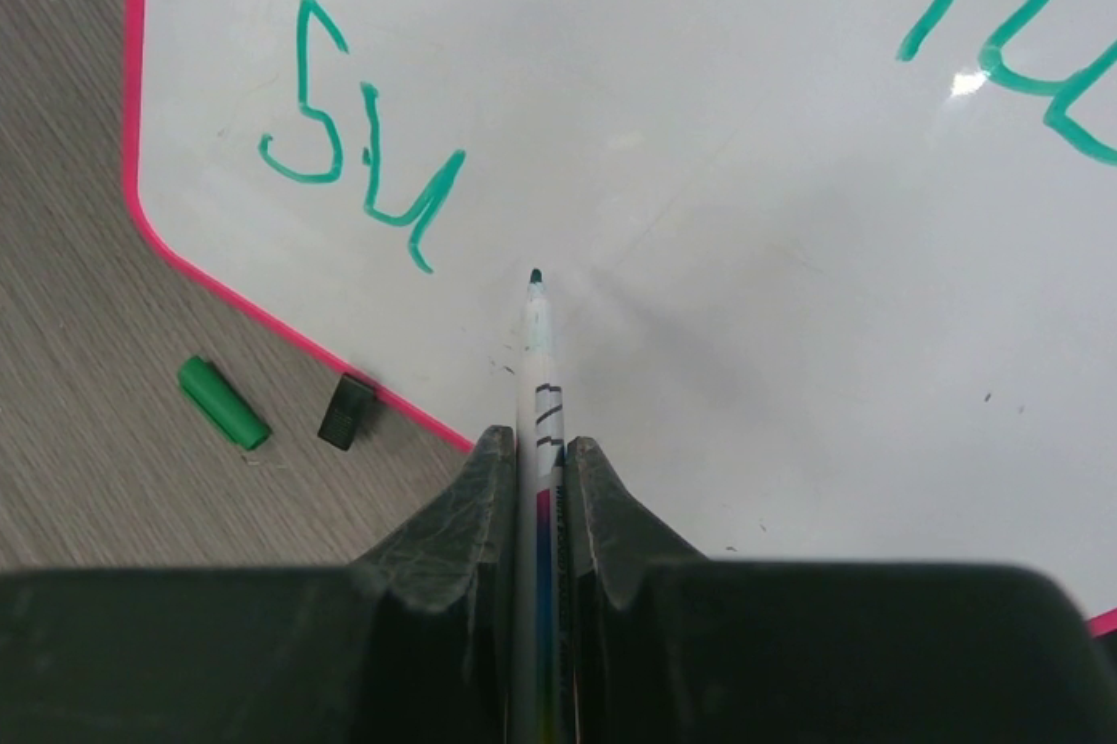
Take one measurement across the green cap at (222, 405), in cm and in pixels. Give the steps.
True size ≈ 4.2 cm
Opposite edges: (183, 364), (259, 443)
Size in pixels = √((259 - 183)² + (443 - 364)²) = 110 px
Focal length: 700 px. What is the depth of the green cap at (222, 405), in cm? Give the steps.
Distance = focal length · true size / size in pixels = 700 · 4.2 / 110 = 26.7 cm
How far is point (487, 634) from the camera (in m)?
0.076
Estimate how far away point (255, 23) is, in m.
0.190
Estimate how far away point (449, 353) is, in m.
0.234
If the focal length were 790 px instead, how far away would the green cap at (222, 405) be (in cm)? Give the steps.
Distance = focal length · true size / size in pixels = 790 · 4.2 / 110 = 30.2 cm
